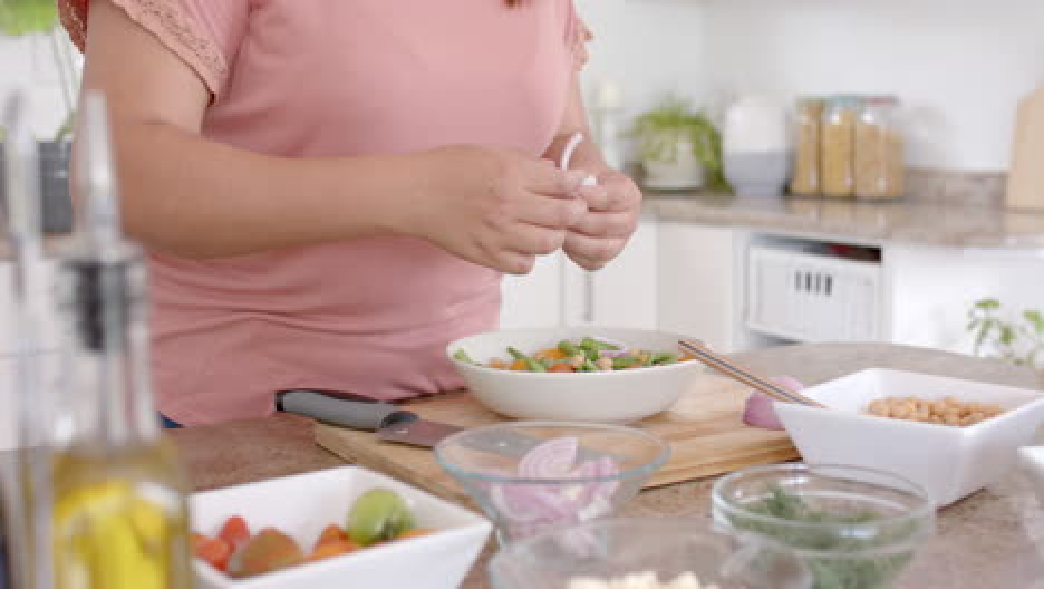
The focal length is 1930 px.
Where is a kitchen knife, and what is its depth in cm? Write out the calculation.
Position in the image: (398, 422)
Opposite edges: (277, 400), (607, 454)
Size in the image = √((607 − 277)² + (454 − 400)²) = 334 px
Physical size ≈ 25.9 cm
Distance from the camera = focal length × physical size ÷ size in the image = 1930 × 25.9 ÷ 334 = 149.7 cm
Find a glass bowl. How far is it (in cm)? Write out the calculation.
Position in the image: (554, 474)
Opposite edges: (442, 467), (665, 460)
Size in the image = √((665 − 442)² + (467 − 460)²) = 223 px
Physical size ≈ 14.3 cm
Distance from the camera = focal length × physical size ÷ size in the image = 1930 × 14.3 ÷ 223 = 123.8 cm
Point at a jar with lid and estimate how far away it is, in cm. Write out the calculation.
Position in the image: (877, 150)
Opposite edges: (877, 97), (877, 197)
Size in the image = 197 − 97 = 100 px
Physical size ≈ 18.3 cm
Distance from the camera = focal length × physical size ÷ size in the image = 1930 × 18.3 ÷ 100 = 353.2 cm
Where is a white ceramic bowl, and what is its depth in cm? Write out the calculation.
Position in the image: (574, 384)
Opposite edges: (453, 364), (690, 382)
Size in the image = √((690 − 453)² + (382 − 364)²) = 238 px
Physical size ≈ 18.6 cm
Distance from the camera = focal length × physical size ÷ size in the image = 1930 × 18.6 ÷ 238 = 150.8 cm
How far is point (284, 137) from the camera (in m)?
1.60
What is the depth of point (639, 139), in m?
4.04
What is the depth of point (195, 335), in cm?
165.1
